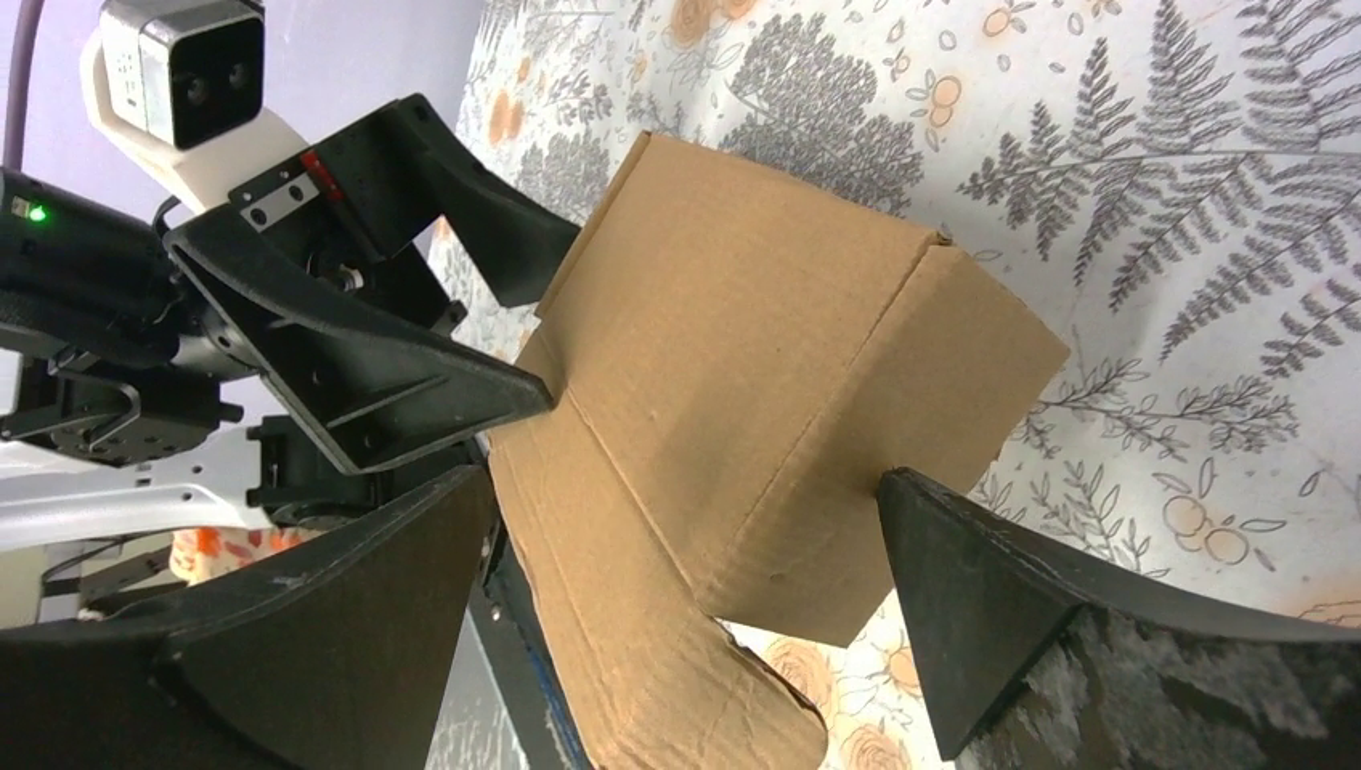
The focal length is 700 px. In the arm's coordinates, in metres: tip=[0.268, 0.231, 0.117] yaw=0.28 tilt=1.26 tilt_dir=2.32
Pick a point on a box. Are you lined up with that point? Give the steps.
Box: at (782, 348)
Where the gripper would land, going straight down: (722, 478)
Error right in the picture: about 0.010 m
Error up in the picture: about 0.028 m
Picture right, in the arm's axes = (cos(yaw), sin(yaw)) = (cos(0.28), sin(0.28)) = (0.961, 0.276)
Picture up, in the arm's axes = (-sin(yaw), cos(yaw)) = (-0.276, 0.961)
Move = error right * picture right + error up * picture up = 0.010 * (0.961, 0.276) + 0.028 * (-0.276, 0.961) = (0.002, 0.030) m
Goal = tip + move = (0.268, 0.231) + (0.002, 0.030) = (0.270, 0.261) m
Length of the move = sqrt(0.002^2 + 0.030^2) = 0.030 m
Lined up (within 0.02 m)? 0.030 >= 0.02, so no
